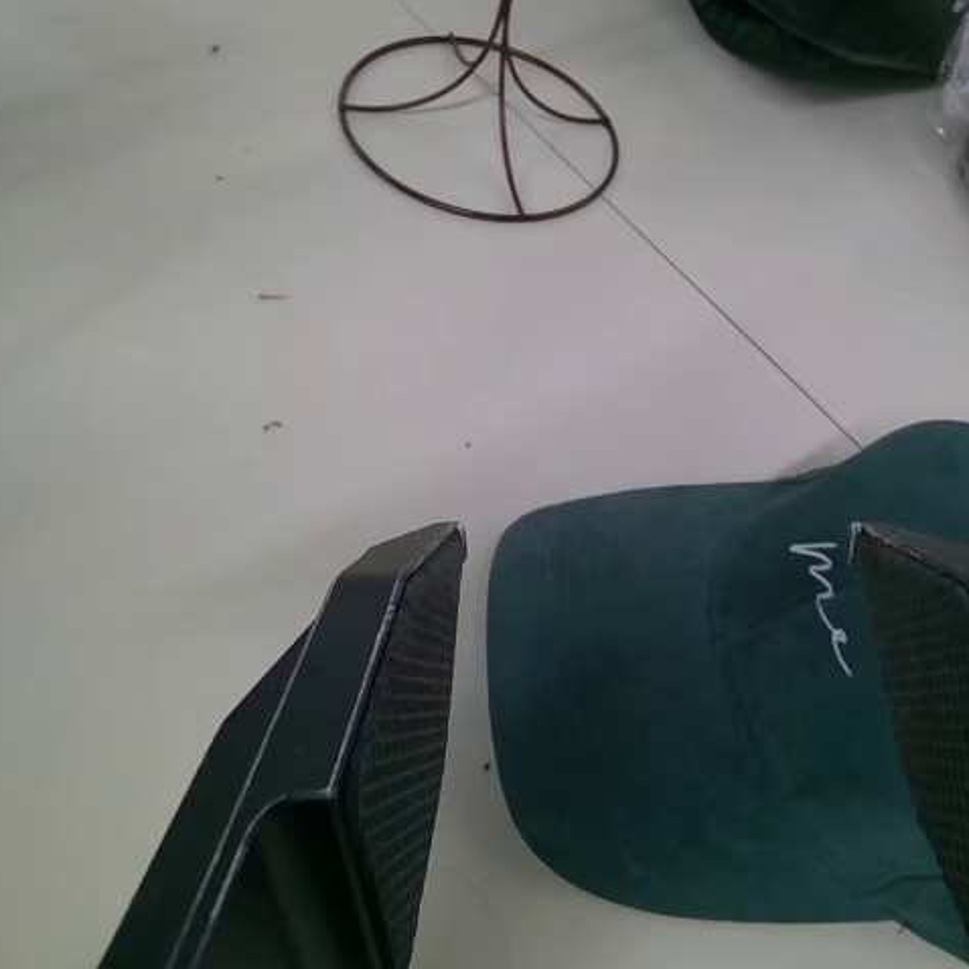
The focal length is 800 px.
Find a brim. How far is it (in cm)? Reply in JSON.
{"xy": [641, 795], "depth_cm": 25.2}
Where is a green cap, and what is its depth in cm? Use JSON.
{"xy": [696, 744], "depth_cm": 25.3}
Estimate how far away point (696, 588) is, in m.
0.28
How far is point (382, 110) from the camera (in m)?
0.44
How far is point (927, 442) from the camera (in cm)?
28.8
